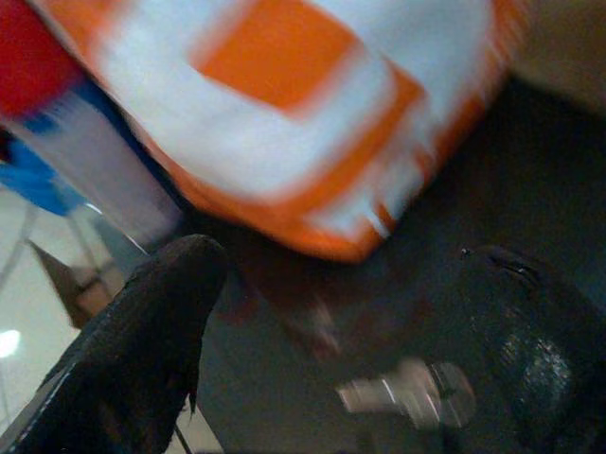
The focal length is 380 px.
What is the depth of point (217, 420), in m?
0.260
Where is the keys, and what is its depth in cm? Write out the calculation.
Position in the image: (406, 394)
Endpoints: (403, 414), (411, 358)
Size in pixels = √((411 - 403)² + (414 - 358)²) = 57 px
Actual size ≈ 3.3 cm
Distance = focal length · actual size / size in pixels = 380 · 3.3 / 57 = 22.0 cm
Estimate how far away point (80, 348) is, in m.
0.061
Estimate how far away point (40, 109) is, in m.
0.230
